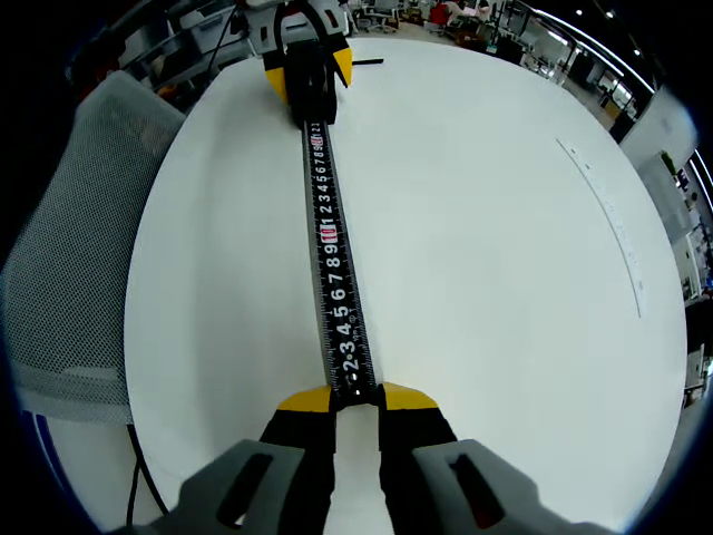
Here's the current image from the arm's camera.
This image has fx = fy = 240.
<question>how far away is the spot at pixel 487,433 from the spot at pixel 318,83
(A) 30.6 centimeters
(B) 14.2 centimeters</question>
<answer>(A)</answer>
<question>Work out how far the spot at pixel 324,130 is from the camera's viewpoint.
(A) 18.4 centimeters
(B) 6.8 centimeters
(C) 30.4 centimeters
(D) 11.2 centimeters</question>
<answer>(A)</answer>
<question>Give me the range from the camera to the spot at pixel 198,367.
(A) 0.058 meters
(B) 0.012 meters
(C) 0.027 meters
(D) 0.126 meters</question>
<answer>(D)</answer>
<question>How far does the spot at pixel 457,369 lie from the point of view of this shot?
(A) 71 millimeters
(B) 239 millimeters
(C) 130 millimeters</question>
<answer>(C)</answer>
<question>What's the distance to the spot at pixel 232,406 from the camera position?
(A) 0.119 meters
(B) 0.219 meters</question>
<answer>(A)</answer>
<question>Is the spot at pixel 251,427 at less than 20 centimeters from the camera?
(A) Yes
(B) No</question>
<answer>(A)</answer>
